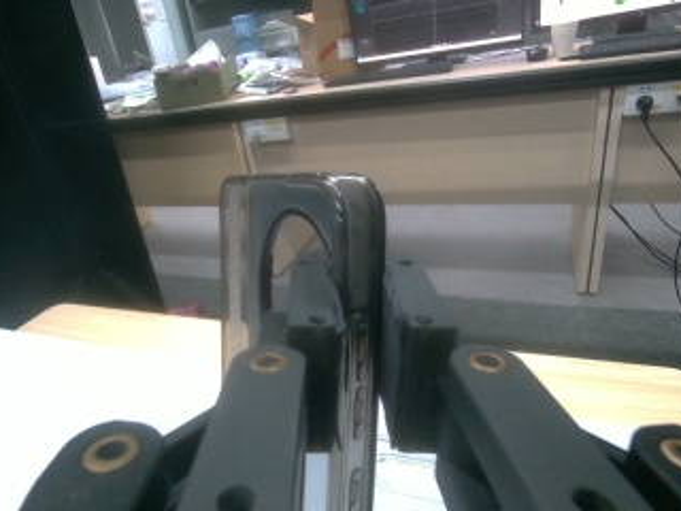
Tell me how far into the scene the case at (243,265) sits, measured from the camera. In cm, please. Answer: Approximately 12 cm
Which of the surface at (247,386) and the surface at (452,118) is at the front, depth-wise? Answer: The surface at (247,386)
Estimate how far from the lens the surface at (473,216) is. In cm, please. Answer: Approximately 230 cm
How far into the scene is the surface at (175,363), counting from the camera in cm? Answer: Approximately 48 cm
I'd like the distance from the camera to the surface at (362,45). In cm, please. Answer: Approximately 183 cm
